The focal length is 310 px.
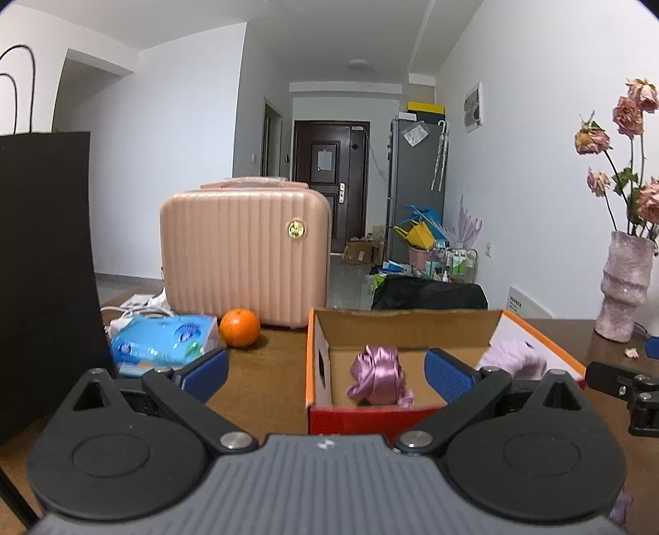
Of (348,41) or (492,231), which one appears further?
(348,41)

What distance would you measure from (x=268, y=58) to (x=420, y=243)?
108.46 inches

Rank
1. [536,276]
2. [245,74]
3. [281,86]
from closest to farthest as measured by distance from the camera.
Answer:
1. [536,276]
2. [245,74]
3. [281,86]

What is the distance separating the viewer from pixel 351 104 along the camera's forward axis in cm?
422.8

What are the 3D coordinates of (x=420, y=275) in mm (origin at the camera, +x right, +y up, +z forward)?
(797, -5, 2576)

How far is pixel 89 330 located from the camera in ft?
1.011

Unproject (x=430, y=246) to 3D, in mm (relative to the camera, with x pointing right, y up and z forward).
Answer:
(876, 245, 2533)

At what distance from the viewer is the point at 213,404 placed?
0.322 meters

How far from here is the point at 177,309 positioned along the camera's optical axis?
527mm

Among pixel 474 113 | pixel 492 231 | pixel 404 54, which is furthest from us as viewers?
pixel 404 54

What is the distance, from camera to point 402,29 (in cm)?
221.2

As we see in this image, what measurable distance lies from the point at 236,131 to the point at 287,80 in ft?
6.722

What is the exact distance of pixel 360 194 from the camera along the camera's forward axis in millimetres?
4670

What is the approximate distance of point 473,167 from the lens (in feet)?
6.694

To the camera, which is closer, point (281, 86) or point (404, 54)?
point (404, 54)

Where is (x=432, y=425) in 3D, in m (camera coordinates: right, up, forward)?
(0.025, -0.036, 0.066)

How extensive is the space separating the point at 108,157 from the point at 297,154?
2.868 m

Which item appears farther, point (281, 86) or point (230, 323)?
point (281, 86)

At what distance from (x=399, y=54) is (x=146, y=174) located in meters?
3.053

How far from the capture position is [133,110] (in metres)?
2.446

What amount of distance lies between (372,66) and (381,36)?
865mm

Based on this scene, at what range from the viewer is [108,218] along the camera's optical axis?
2783 millimetres

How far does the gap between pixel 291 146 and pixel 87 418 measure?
16.253ft
